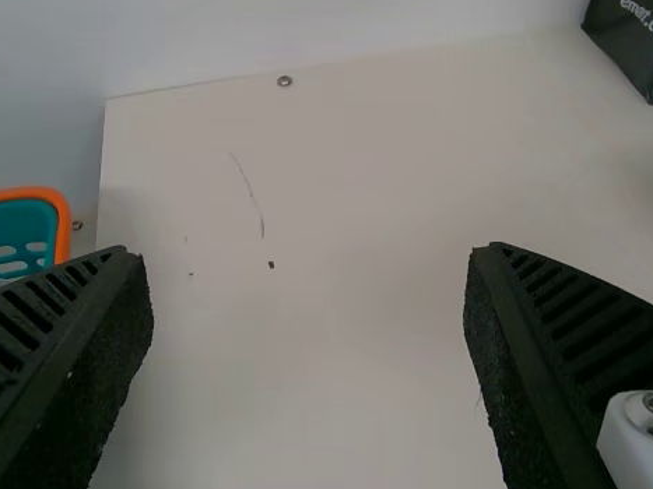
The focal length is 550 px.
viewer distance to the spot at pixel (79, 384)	3.5 inches
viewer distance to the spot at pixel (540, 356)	3.5 inches
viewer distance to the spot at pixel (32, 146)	21.6 inches
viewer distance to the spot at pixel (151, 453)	13.0 inches
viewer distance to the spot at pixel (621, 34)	19.3 inches
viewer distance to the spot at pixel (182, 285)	15.5 inches
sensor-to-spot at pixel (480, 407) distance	13.1 inches
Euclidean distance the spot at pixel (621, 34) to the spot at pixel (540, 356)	20.4 inches
